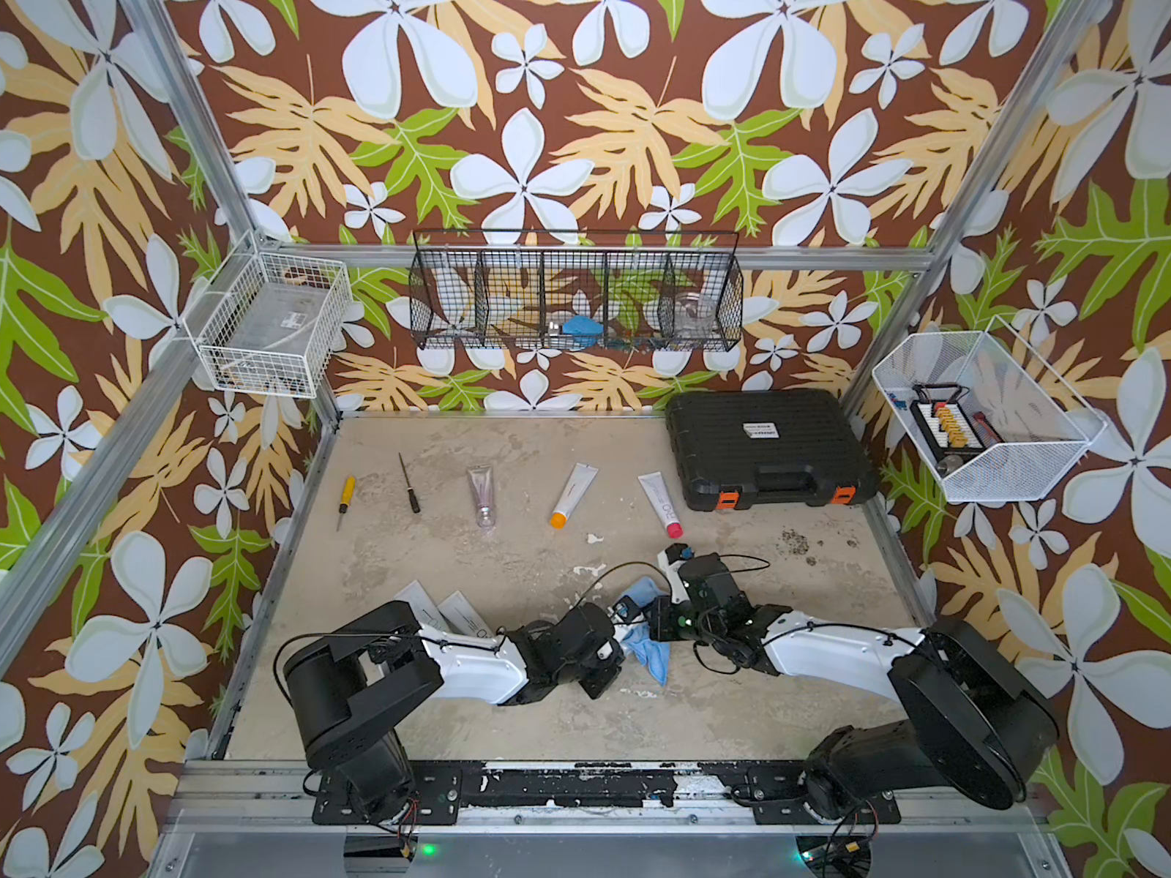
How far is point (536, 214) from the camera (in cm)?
91.0
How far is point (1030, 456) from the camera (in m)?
0.776
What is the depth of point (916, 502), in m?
1.029
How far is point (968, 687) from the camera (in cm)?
50.2
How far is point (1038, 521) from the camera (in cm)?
75.2
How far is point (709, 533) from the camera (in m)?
1.037
